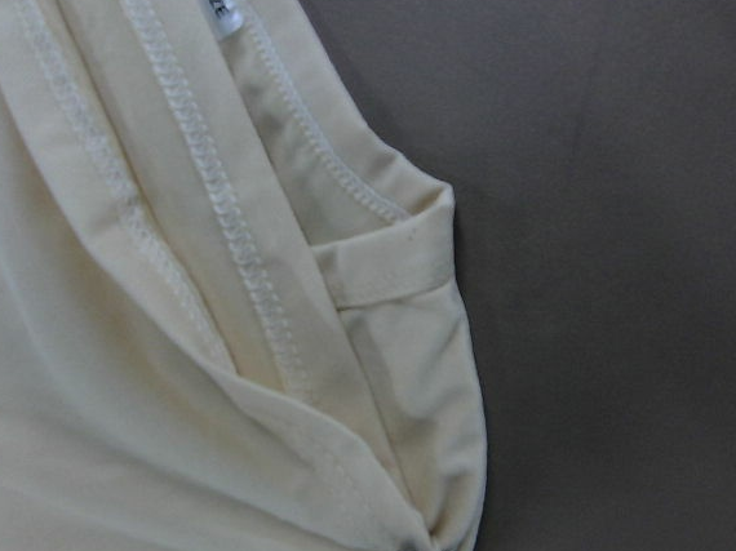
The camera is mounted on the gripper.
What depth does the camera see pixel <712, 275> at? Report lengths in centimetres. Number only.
14.1
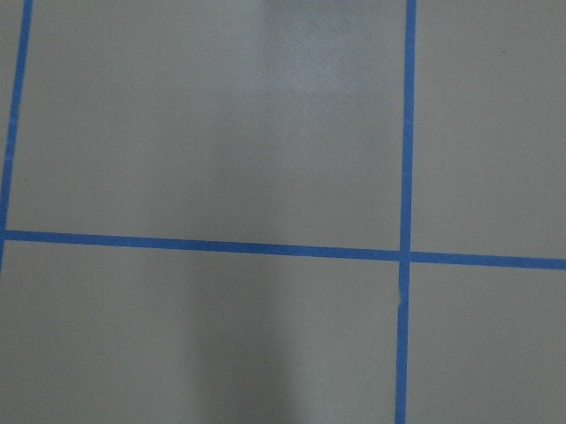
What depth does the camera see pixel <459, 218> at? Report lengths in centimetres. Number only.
39.1
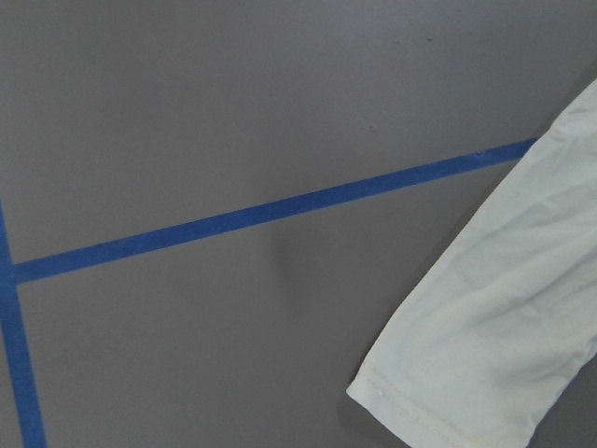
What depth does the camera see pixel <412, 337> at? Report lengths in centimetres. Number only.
23.1
